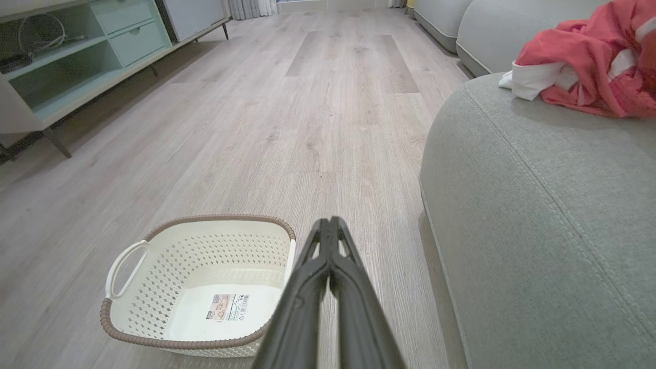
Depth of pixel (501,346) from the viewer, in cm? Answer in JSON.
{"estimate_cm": 25.9}
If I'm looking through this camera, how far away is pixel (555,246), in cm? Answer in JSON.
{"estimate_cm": 21.1}
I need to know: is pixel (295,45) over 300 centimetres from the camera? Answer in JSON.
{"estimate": false}
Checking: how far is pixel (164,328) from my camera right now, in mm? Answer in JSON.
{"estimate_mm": 489}
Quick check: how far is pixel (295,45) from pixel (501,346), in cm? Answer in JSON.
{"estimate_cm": 234.5}
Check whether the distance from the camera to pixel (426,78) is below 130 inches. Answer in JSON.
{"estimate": true}
